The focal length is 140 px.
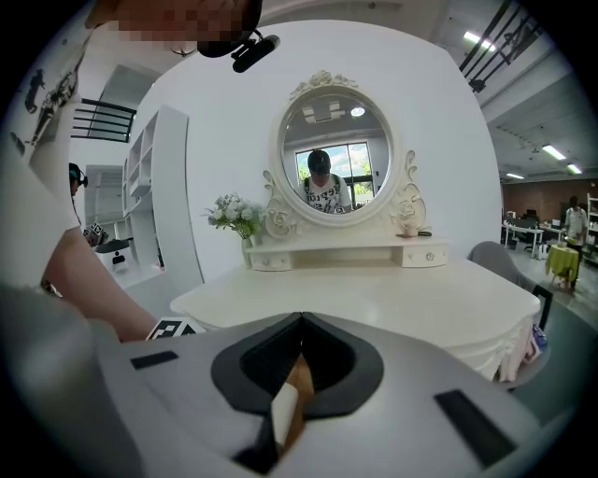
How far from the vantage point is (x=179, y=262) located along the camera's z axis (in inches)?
29.95

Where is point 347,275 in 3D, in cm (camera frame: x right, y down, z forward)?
(14.3, 10.7, 41.9)

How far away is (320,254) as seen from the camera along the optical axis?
576 mm

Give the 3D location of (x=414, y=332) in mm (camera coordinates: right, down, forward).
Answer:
(179, 145, 164)

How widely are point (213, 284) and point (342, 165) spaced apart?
0.693 m

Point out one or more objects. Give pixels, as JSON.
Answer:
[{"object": "oval mirror", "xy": [335, 154]}, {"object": "chair", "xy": [495, 262]}]

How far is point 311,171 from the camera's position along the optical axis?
0.564m

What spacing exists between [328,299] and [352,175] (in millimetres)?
476

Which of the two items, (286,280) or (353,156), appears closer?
(286,280)

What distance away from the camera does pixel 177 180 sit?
2.411 feet

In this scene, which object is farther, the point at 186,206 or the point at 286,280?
the point at 186,206

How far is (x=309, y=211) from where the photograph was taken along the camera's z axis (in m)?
0.557

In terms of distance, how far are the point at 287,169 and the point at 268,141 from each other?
6.58 inches

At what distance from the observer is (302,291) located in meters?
0.367

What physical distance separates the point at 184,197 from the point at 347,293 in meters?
1.120

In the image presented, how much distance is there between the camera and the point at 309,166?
56.2 cm

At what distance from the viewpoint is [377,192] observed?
0.488m

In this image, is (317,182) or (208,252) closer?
(317,182)
